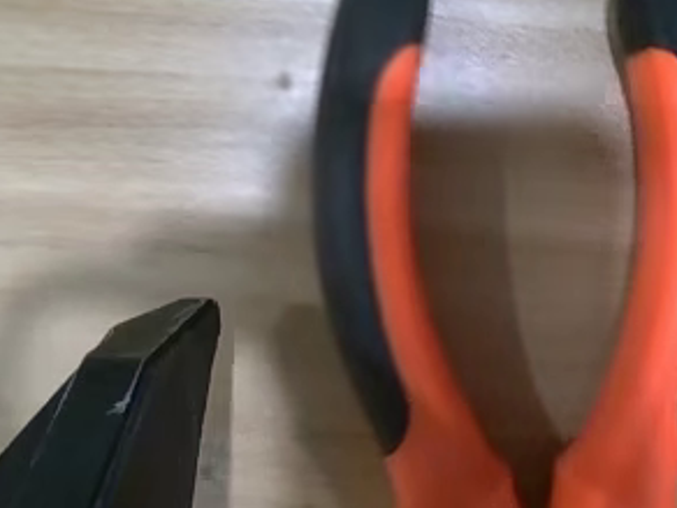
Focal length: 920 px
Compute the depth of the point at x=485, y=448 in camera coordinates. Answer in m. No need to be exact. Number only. 0.13
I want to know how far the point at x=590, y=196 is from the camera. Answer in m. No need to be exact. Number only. 0.14
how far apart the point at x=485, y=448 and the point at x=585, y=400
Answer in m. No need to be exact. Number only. 0.02
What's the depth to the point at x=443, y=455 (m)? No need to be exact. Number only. 0.13
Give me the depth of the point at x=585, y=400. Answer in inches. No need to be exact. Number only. 6
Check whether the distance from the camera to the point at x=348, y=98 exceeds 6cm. Yes
